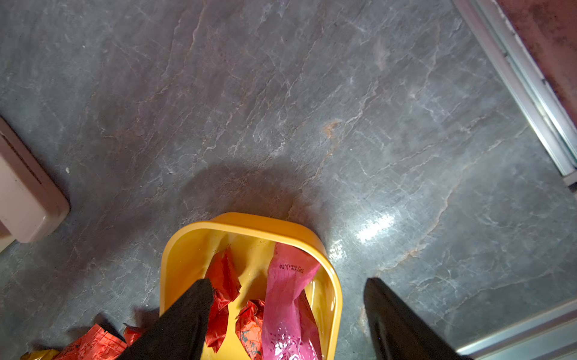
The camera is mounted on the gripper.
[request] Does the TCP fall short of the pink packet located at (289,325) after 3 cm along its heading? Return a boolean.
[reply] True
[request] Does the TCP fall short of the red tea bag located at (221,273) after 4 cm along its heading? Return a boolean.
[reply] True
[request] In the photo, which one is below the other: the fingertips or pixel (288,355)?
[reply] Pixel (288,355).
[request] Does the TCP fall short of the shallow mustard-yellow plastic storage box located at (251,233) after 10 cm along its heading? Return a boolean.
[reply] False
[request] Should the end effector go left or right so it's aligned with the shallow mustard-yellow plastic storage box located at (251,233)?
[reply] Left.
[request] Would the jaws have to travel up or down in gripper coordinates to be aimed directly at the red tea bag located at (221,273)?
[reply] Down.
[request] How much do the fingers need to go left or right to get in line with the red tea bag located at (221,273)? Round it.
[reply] Left 0.07 m.
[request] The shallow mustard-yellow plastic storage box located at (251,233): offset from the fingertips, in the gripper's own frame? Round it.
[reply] Left 0.03 m / down 0.03 m / forward 0.07 m.
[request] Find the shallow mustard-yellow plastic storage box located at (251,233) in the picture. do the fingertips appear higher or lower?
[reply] Lower.
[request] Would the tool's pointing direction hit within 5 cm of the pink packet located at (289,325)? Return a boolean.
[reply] False
